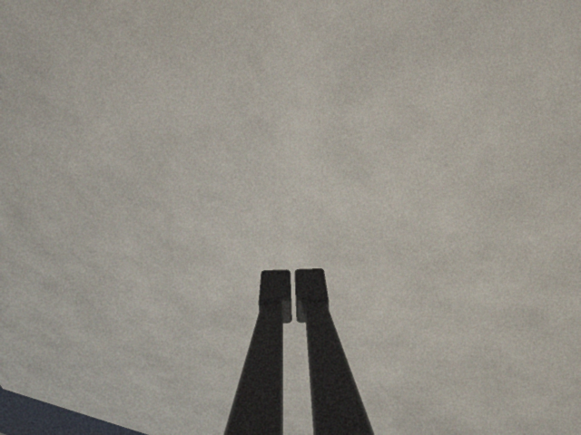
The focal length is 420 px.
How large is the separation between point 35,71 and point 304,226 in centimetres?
29.6

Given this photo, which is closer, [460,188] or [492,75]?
[492,75]

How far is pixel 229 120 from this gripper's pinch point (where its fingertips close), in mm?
281

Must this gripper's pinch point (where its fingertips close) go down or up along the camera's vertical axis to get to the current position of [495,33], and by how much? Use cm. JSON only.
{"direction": "up", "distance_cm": 14.3}

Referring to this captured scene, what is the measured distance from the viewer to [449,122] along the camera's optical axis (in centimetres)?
32.8

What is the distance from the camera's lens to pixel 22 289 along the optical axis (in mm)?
652

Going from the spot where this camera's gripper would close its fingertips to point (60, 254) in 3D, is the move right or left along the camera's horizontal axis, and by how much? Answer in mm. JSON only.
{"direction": "left", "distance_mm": 313}

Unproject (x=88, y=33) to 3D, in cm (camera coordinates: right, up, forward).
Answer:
(-17.3, 15.8, 36.0)

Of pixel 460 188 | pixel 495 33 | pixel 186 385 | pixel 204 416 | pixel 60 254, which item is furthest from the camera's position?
pixel 204 416

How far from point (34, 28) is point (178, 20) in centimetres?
14.2

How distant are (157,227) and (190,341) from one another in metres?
0.218

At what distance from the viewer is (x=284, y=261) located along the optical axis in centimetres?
46.8

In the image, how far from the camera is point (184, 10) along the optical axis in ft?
1.072

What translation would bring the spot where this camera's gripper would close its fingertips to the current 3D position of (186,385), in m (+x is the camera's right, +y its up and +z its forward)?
(-0.176, -0.266, 0.587)

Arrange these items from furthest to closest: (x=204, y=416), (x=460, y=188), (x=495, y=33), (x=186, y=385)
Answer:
(x=204, y=416), (x=186, y=385), (x=460, y=188), (x=495, y=33)

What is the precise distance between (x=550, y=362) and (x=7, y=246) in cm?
70.5

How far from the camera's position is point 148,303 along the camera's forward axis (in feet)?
1.925

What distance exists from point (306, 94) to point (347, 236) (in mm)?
150

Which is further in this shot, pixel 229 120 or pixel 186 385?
pixel 186 385

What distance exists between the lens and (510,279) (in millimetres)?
404

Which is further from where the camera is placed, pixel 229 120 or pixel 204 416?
pixel 204 416

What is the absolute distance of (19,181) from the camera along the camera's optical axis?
499 mm

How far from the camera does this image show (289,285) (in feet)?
0.369

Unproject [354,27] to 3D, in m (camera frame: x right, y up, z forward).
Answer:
(0.046, 0.137, 0.303)

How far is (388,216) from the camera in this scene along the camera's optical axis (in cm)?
39.5

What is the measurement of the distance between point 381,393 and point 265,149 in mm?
390

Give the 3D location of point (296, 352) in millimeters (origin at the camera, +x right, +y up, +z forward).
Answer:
(8, -182, 568)
